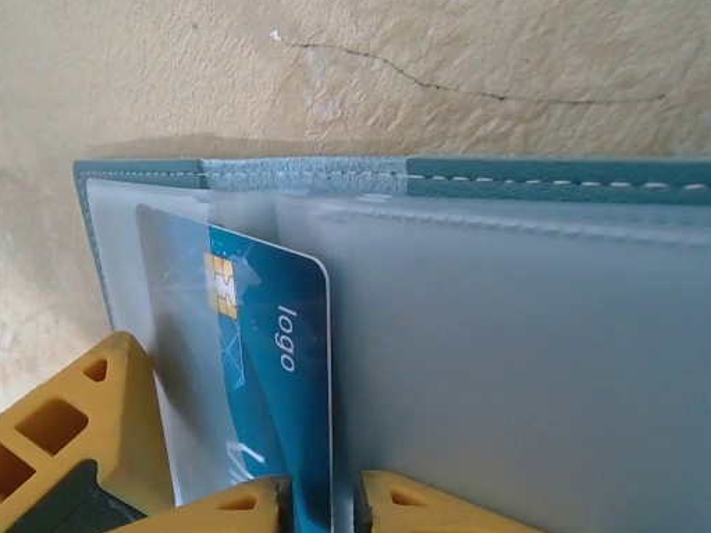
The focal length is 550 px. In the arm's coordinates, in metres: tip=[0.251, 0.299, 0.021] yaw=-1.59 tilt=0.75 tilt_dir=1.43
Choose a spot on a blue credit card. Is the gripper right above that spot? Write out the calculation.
Blue credit card: at (278, 373)
Where the gripper would land: (329, 495)
Gap right in the image ≈ -0.013 m
Gap up in the image ≈ 0.019 m
Image right, in the arm's axes = (cos(yaw), sin(yaw)) = (cos(-1.59), sin(-1.59)) = (-0.019, -1.000)
Image up, in the arm's axes = (-sin(yaw), cos(yaw)) = (1.000, -0.019)
Move = gap right × image right + gap up × image up = -0.013 × (-0.019, -1.000) + 0.019 × (1.000, -0.019) = (0.019, 0.013) m
Target = tip + move = (0.251, 0.299) + (0.019, 0.013) = (0.270, 0.312) m
Length of the move = √(0.019² + 0.013²) = 0.023 m
Lined up (within 0.02 m)? 0.023 ≥ 0.02, so no
